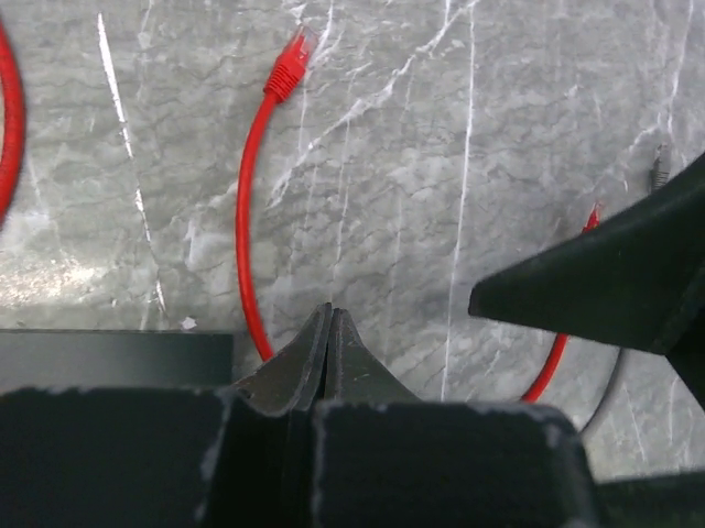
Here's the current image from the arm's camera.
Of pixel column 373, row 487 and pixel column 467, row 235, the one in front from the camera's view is pixel column 373, row 487.
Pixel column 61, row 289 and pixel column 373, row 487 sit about 0.181 meters from each other.
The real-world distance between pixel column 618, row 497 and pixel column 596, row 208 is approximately 0.283 meters.
